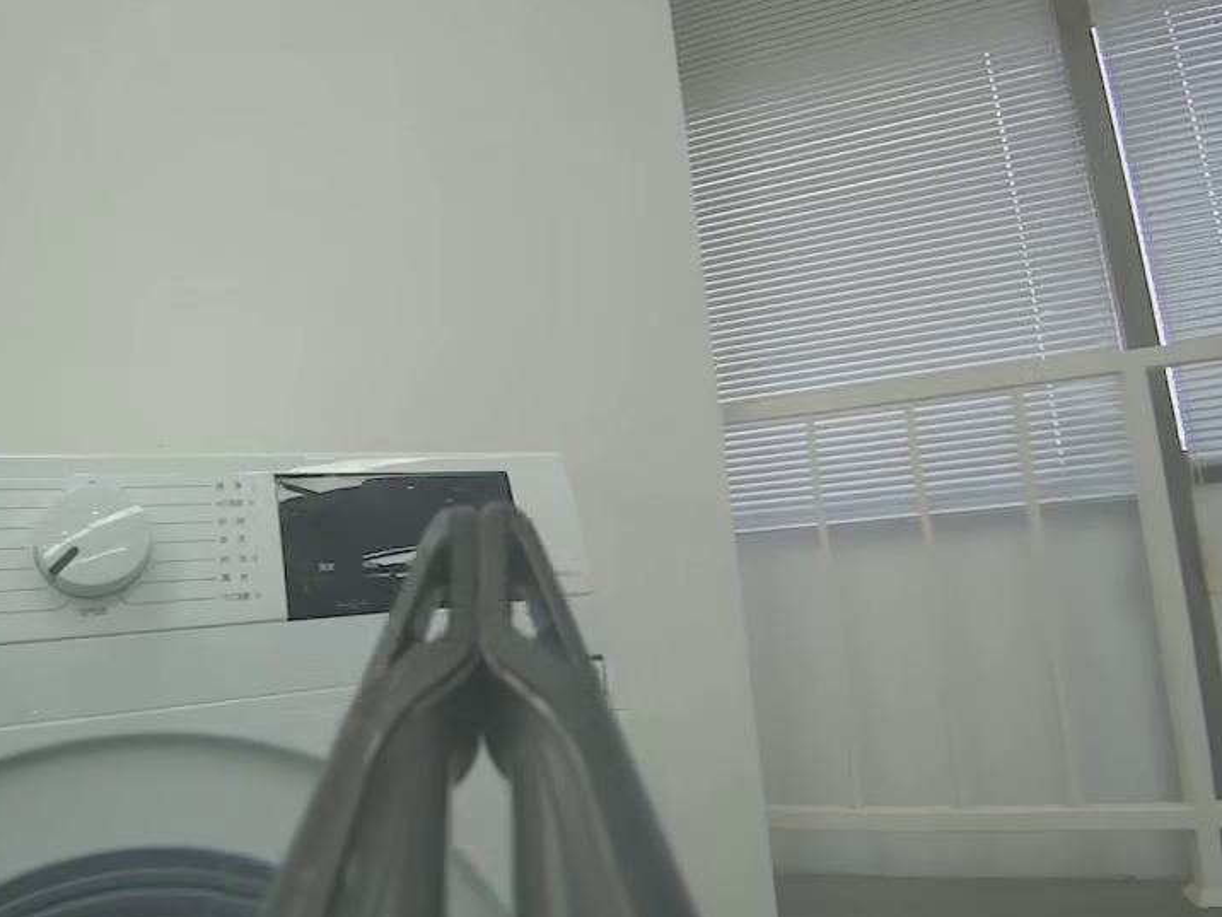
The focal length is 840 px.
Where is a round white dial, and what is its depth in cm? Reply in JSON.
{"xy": [93, 531], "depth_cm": 43.3}
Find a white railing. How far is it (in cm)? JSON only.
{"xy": [1200, 813], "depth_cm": 151.4}
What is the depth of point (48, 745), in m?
0.407
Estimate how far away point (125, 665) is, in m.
0.431
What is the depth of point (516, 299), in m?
1.138
